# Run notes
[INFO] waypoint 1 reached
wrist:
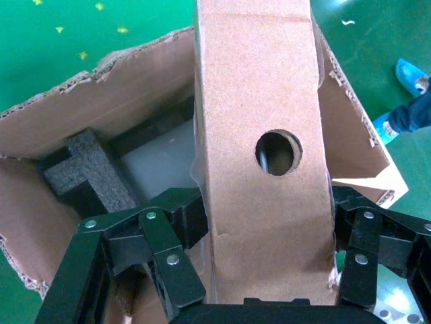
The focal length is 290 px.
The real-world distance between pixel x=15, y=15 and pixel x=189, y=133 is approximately 0.33 m.
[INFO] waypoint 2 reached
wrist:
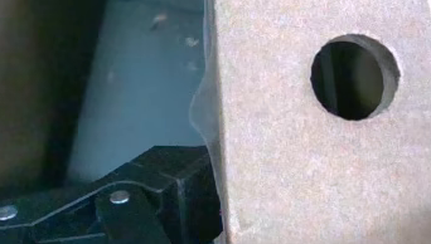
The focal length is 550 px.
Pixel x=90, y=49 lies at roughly 0.52 m from the camera.
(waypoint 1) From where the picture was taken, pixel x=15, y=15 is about 0.50 m away.
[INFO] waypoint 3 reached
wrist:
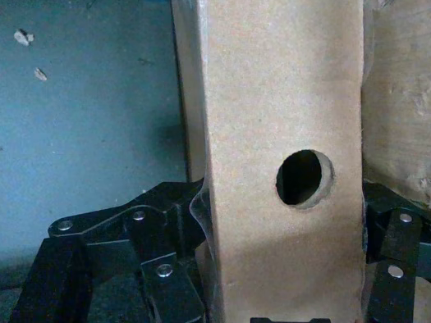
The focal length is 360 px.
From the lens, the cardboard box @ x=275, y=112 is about 0.11 m away.
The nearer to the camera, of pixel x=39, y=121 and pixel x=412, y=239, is pixel x=412, y=239.
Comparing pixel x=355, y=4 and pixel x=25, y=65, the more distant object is pixel x=25, y=65.
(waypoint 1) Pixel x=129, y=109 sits 0.48 m from the camera.
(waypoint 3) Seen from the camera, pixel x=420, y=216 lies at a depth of 0.11 m.
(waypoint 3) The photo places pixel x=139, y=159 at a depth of 0.27 m.
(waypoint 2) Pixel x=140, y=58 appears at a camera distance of 0.51 m.
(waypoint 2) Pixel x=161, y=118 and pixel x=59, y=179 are 0.11 m apart.
